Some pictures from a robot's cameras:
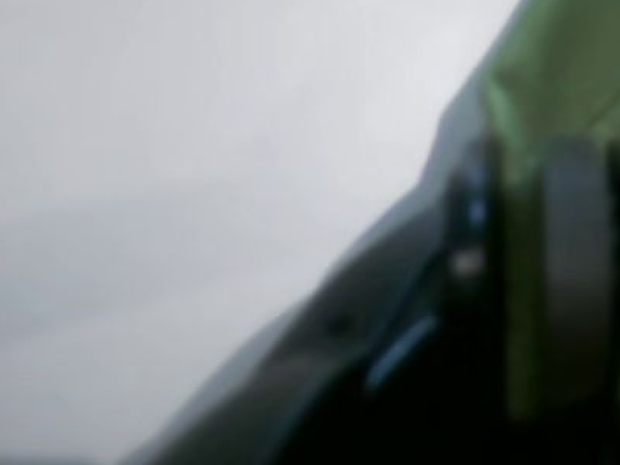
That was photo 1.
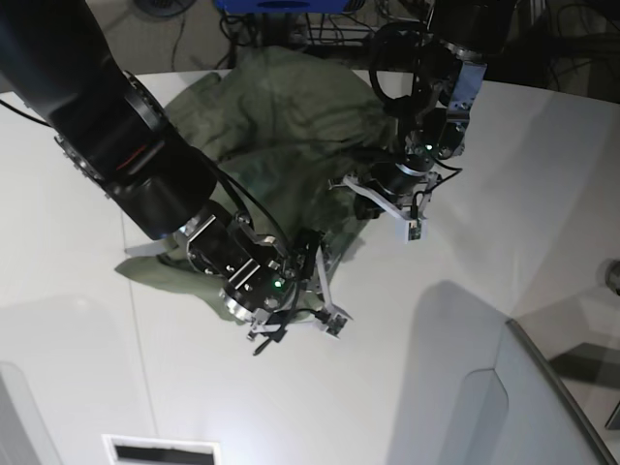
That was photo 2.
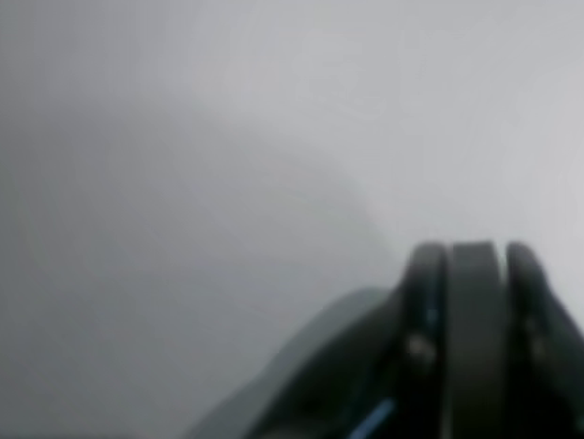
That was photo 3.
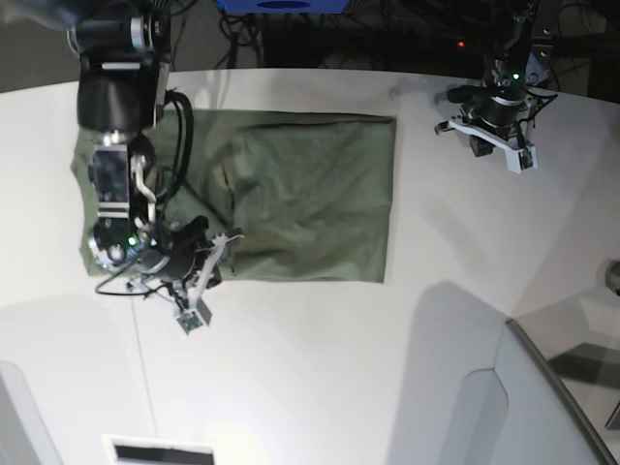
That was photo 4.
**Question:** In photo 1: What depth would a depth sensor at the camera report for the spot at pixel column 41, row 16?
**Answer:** Roughly 5.1 in from the viewpoint.

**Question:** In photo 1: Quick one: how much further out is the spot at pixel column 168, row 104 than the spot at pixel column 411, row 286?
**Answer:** 1.5 in more distance.

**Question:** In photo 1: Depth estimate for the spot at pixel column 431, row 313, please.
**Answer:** It's 3.4 in away.

